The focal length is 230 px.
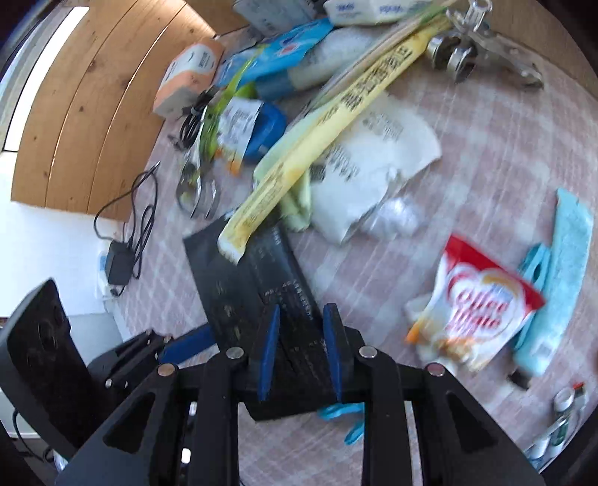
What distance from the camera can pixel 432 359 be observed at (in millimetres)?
98

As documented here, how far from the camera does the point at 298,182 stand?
0.126 meters

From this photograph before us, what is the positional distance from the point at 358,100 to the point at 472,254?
0.096 metres

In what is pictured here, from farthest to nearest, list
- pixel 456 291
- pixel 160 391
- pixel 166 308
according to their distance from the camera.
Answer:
pixel 166 308 > pixel 456 291 > pixel 160 391

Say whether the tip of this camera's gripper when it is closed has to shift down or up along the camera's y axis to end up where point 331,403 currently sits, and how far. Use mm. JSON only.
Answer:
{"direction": "down", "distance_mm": 56}

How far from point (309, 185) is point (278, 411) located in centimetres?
14.5

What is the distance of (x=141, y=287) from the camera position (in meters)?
0.283

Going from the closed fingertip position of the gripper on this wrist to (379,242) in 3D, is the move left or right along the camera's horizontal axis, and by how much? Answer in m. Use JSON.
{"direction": "right", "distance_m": 0.043}

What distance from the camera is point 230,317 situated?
0.137 meters

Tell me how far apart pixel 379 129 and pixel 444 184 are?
48 mm

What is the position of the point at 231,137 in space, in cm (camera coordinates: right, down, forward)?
(-5.1, -8.4, 15.4)

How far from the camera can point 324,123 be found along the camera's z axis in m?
0.110

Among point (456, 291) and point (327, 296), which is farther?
point (327, 296)

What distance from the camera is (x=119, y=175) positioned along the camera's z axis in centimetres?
27.1

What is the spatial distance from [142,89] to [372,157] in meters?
0.369

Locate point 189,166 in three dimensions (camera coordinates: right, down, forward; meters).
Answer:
(-0.099, -0.074, 0.179)

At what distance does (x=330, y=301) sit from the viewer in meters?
0.136

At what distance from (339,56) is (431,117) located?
7.2 centimetres

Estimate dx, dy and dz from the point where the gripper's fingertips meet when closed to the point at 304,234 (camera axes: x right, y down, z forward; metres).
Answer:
(0.002, -0.046, 0.018)

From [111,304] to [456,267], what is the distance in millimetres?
600

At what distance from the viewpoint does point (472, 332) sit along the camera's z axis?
3.10 inches

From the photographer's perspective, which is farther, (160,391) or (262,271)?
(262,271)

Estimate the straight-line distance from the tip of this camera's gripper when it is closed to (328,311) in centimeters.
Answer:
2.2

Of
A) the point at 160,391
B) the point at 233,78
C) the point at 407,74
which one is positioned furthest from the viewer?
the point at 233,78

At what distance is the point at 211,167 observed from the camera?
0.627 ft

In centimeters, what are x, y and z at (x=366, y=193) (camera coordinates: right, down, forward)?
(3.3, -2.7, 10.8)

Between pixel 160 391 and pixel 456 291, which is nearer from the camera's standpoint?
pixel 160 391
